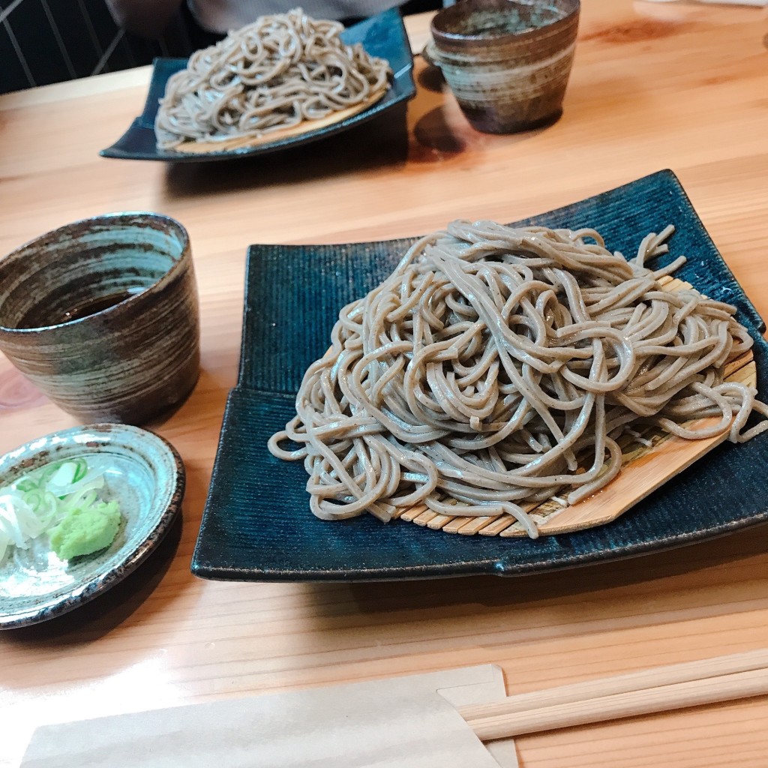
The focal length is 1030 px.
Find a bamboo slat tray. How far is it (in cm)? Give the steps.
Position in the image: (617, 491)
Edges: (403, 519), (756, 384)
Apparent span = sqrt((756 - 403)**2 + (519 - 384)**2) = 378 px
Real span ~ 14.0 cm
Distance from the camera = focal length * real span / apparent span = 1030 * 14.0 / 378 = 38.1 cm
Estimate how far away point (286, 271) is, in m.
0.495
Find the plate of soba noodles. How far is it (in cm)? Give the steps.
Position in the image: (271, 88)
Edges: (100, 153), (409, 52)
Apparent span = sqrt((409 - 100)**2 + (153 - 52)**2) = 325 px
Real span ~ 20.2 cm
Distance from the camera = focal length * real span / apparent span = 1030 * 20.2 / 325 = 64.0 cm
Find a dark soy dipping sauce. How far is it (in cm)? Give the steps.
Position in the image: (80, 309)
Edges: (17, 325), (145, 289)
Apparent span = sqrt((145 - 17)**2 + (325 - 289)**2) = 133 px
Real span ~ 6.2 cm
Distance from the camera = focal length * real span / apparent span = 1030 * 6.2 / 133 = 48.0 cm
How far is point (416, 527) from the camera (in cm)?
39.1
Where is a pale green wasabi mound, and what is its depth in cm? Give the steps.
Position in the image: (85, 531)
Edges: (52, 548), (119, 512)
Apparent span = sqrt((119 - 52)**2 + (548 - 512)**2) = 76 px
Real span ~ 2.9 cm
Distance from the camera = focal length * real span / apparent span = 1030 * 2.9 / 76 = 39.3 cm
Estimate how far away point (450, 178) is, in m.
0.595
